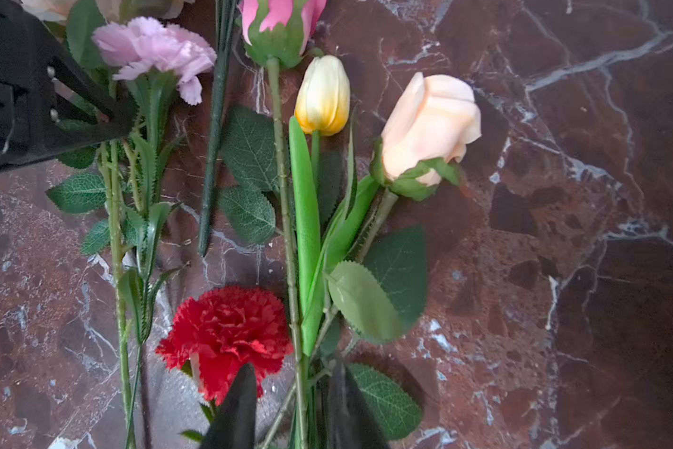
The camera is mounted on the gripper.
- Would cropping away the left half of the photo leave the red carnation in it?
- no
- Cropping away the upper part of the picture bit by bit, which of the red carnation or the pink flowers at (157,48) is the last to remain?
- the red carnation
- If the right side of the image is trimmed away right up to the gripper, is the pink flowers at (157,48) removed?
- no
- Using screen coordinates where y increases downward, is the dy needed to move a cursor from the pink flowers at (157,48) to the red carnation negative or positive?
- positive
